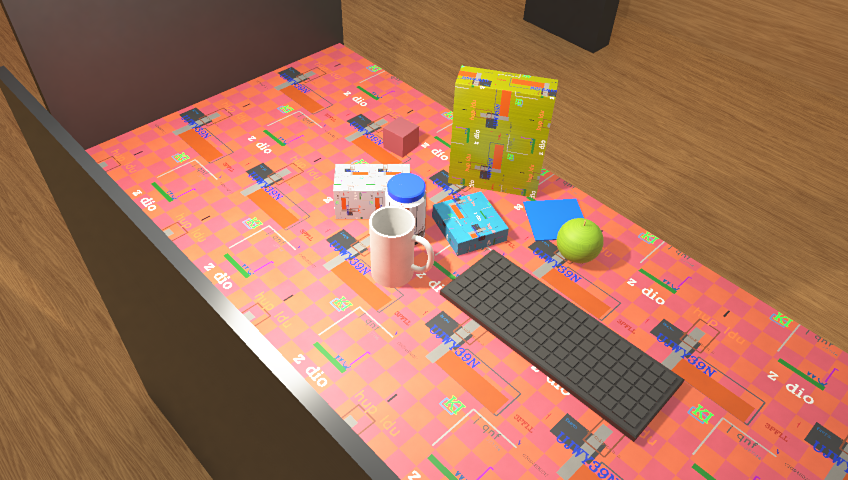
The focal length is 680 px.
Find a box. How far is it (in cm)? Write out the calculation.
Position in the image: (500, 130)
Edge pixels: (452, 123), (547, 139)
Apparent size = √((547 - 452)² + (139 - 123)²) = 96 px
Physical size ≈ 16.4 cm
Depth = focal length × physical size / apparent size = 680 × 16.4 / 96 = 116.2 cm
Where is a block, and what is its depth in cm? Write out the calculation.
Position in the image: (401, 136)
Edge pixels: (383, 128), (418, 145)
Apparent size = √((418 - 383)² + (145 - 128)²) = 39 px
Physical size ≈ 8.0 cm
Depth = focal length × physical size / apparent size = 680 × 8.0 / 39 = 139.5 cm
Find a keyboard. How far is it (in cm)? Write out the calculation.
Position in the image: (564, 343)
Edge pixels: (469, 268), (659, 411)
Apparent size = √((659 - 469)² + (411 - 268)²) = 238 px
Physical size ≈ 35.5 cm
Depth = focal length × physical size / apparent size = 680 × 35.5 / 238 = 101.4 cm
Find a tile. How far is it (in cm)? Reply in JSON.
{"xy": [550, 216], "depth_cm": 120.7}
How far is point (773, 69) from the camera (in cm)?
312.4
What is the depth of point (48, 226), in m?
2.287
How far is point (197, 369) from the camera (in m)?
1.071
